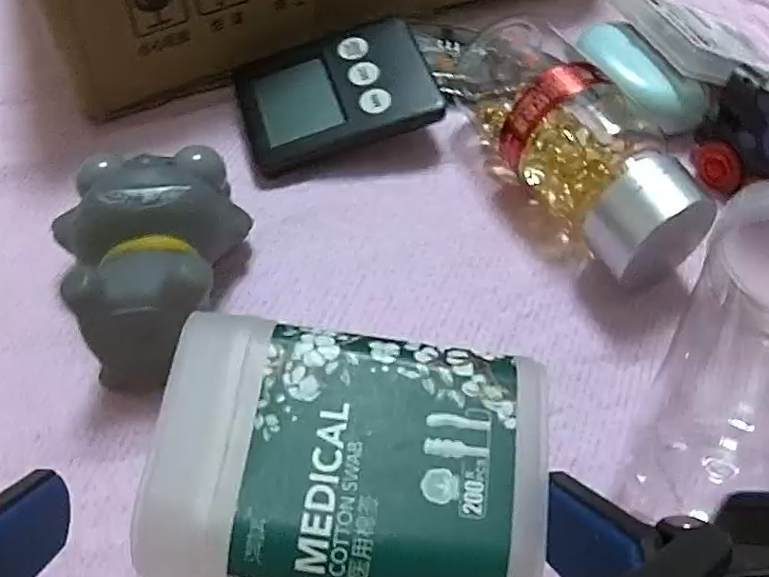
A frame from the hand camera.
Taking the mint-green case at (x=641, y=74) as the reference point, is the white cotton swab box at (x=340, y=468) to the right or to the left in the picture? left
Pick the white cotton swab box at (x=340, y=468) as your reference: is the grey figurine to the left or to the right in the frame? left
To put the white cotton swab box at (x=340, y=468) at the black digital scale at (x=340, y=99), which way in the frame must it move? Answer with up or down. up
Measured against the grey figurine, does the black digital scale at (x=340, y=99) sit left or right in the frame? right
Answer farther or closer: relative to the camera, which way must the black digital scale at (x=340, y=99) move to reach the white cotton swab box at (x=340, y=468)? closer
Please say whether the black digital scale at (x=340, y=99) is narrow enough for gripper fingers that open to 200 millimeters. (yes/no) Yes.
The white cotton swab box at (x=340, y=468) is fixed. To meet it, should the mint-green case at (x=641, y=74) go farther from the camera or closer to the camera? Reply with one of those two words. closer
